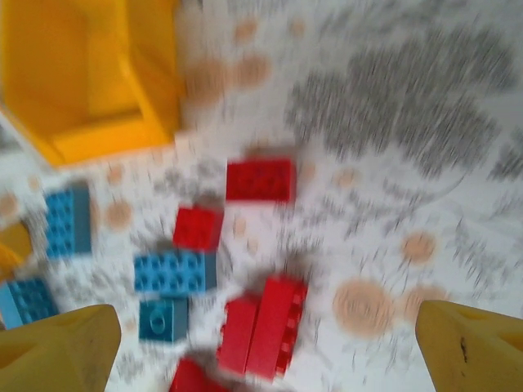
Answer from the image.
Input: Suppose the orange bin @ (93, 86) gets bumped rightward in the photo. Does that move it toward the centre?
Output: yes
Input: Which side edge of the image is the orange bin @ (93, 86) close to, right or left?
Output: left
